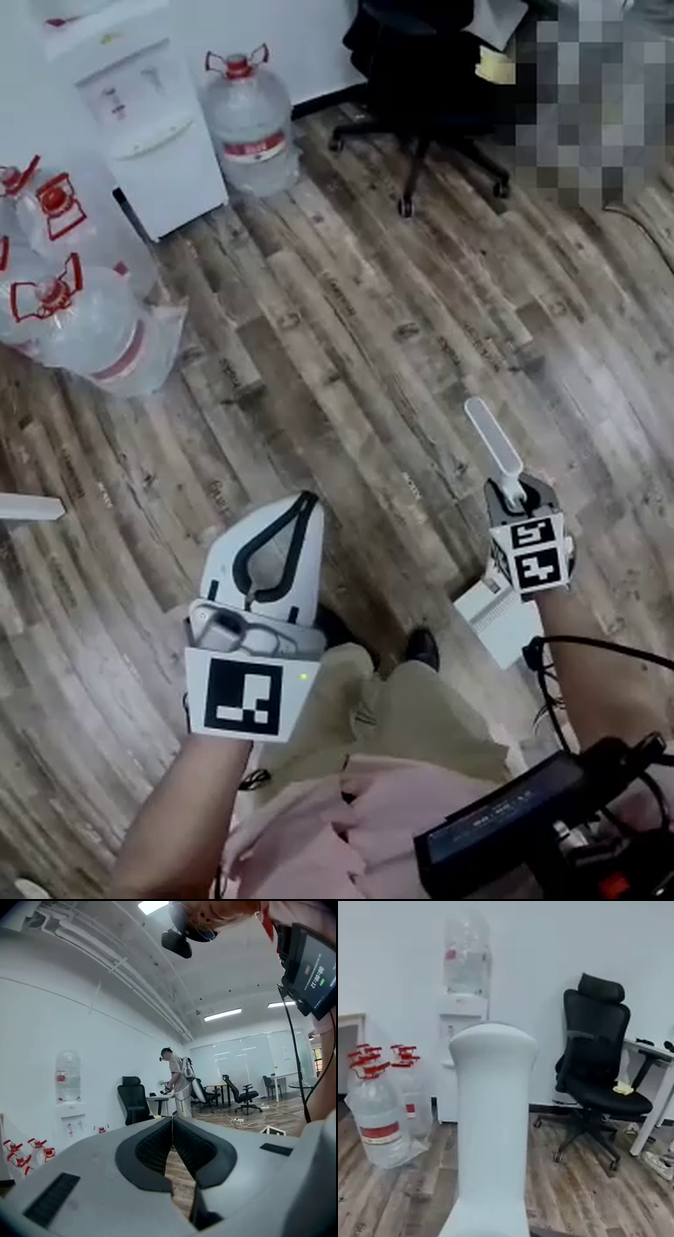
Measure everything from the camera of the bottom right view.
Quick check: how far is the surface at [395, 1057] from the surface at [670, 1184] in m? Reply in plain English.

roughly 2.1 metres

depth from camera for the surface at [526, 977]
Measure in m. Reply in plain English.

1.4 metres.

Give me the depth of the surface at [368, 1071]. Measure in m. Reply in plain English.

Around 0.8 metres.

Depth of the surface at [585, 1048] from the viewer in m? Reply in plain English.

1.3 metres, roughly.

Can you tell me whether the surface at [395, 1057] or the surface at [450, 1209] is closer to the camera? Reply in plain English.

It looks like the surface at [450, 1209] is nearer.

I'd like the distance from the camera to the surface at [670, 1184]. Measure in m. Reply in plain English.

About 0.9 metres.

